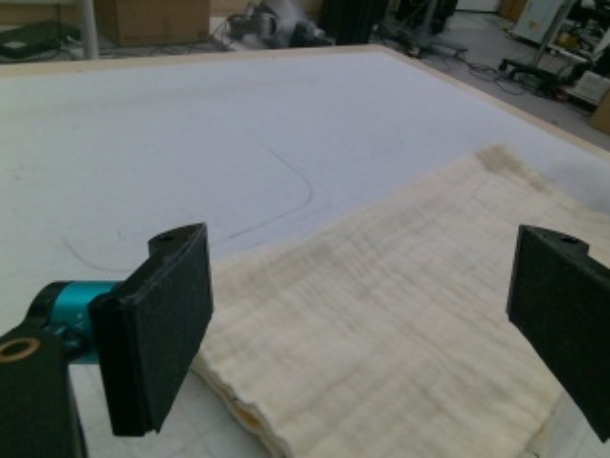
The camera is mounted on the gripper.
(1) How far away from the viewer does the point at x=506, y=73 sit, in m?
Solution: Somewhere near 3.238 m.
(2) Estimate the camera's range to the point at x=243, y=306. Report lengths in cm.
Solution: About 18.8 cm.
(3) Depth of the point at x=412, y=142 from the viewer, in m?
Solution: I'd say 0.359 m.
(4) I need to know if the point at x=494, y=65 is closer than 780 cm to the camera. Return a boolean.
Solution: True
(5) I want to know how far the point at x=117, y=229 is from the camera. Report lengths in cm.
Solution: I'd estimate 21.2 cm.
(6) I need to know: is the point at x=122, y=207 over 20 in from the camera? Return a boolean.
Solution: False
